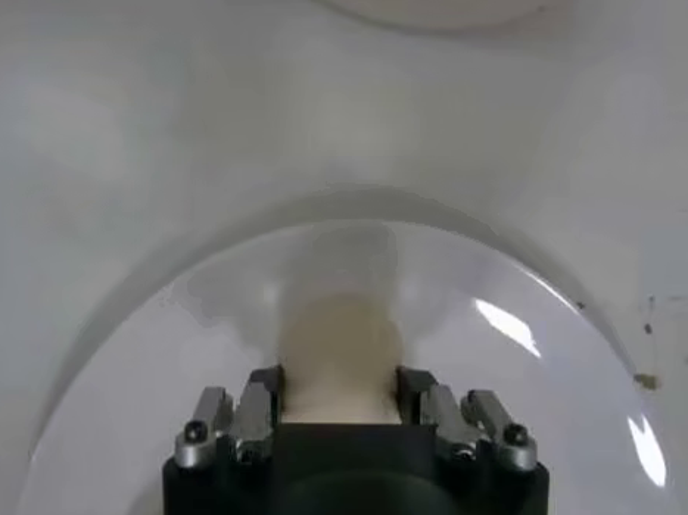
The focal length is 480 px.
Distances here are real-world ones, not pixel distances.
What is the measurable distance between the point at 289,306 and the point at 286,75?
12.7cm

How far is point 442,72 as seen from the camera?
0.282 meters

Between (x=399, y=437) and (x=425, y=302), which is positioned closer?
(x=399, y=437)

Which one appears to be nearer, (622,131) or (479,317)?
(479,317)

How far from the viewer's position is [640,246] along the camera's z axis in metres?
0.292

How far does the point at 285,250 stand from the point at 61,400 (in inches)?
5.18

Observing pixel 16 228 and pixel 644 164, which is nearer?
pixel 16 228

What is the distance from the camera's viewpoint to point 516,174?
11.12 inches

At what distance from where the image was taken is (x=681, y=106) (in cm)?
30.8

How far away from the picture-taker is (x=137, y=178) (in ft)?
0.801

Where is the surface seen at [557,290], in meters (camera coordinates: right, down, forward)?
(0.114, 0.018, 0.265)

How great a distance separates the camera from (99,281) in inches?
9.25

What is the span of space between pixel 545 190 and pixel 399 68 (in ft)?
0.358

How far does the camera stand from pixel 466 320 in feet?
0.852

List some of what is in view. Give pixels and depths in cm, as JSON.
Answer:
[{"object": "plate", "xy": [532, 374], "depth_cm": 26.5}]

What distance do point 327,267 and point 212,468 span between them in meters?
0.126

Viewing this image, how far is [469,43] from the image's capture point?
0.287 metres

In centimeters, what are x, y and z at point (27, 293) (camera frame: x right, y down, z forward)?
(-15.7, 1.8, 22.8)
